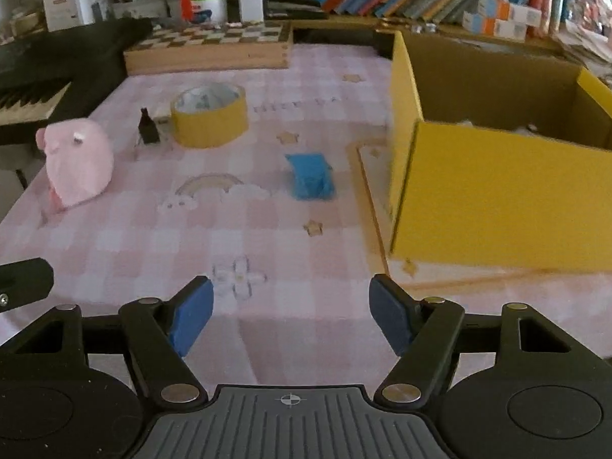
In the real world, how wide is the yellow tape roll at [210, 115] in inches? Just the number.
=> 3.3
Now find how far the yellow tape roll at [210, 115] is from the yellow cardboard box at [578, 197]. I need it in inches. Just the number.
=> 13.9
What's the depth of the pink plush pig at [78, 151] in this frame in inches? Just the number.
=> 12.0
